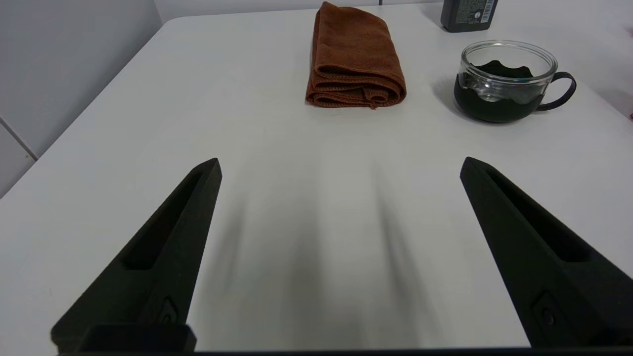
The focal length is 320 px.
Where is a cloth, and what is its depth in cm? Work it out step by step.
Position in the image: (357, 78)
Endpoints: (312, 52), (399, 63)
Size in the image = √((399 - 312)² + (63 - 52)²) = 88 px
Real size ≈ 9.3 cm
Distance = focal length × real size / size in the image = 320 × 9.3 / 88 = 33.8 cm
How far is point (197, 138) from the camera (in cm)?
30.0
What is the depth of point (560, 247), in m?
0.081
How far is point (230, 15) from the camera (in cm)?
55.9
